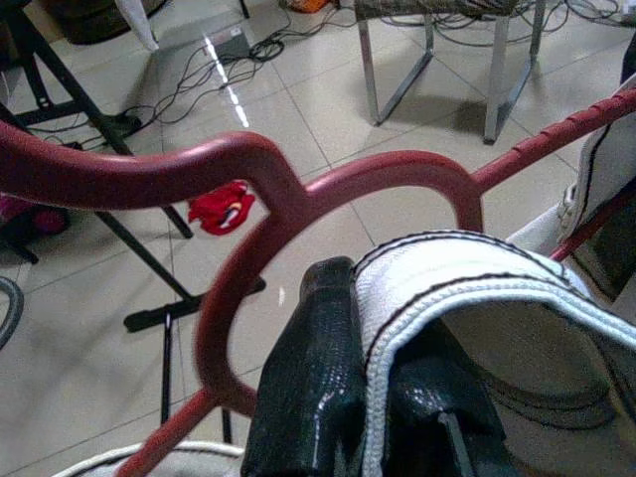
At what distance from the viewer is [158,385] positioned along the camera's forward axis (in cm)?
89.4

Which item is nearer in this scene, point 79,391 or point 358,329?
point 358,329

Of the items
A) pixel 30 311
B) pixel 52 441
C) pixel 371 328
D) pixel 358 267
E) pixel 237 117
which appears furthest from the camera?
pixel 237 117

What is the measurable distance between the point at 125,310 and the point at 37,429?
0.306 metres

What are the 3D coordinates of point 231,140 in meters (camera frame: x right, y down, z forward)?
(-0.025, -0.027, 0.111)

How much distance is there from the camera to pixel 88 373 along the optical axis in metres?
0.946

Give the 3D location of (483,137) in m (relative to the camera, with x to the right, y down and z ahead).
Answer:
(0.463, -0.286, 1.141)

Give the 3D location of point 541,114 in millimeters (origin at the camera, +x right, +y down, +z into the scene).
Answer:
(635, -355, 1151)

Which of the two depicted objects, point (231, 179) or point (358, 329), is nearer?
point (358, 329)

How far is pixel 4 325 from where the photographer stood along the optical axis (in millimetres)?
1060

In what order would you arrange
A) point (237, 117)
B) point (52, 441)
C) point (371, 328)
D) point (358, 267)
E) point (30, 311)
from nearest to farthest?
point (371, 328)
point (358, 267)
point (52, 441)
point (30, 311)
point (237, 117)

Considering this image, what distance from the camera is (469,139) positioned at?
1.149m

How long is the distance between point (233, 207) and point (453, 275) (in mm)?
1098

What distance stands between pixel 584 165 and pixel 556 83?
1241 mm

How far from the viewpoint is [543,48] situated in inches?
51.94

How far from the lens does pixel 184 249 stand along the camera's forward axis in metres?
1.114

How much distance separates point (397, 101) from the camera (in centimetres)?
128.1

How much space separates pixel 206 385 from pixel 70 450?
932 millimetres

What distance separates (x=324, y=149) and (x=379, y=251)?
3.853ft

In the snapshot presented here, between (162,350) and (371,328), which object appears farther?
(162,350)

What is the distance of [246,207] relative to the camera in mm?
1139

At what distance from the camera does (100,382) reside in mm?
927

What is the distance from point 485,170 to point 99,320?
1.095 m
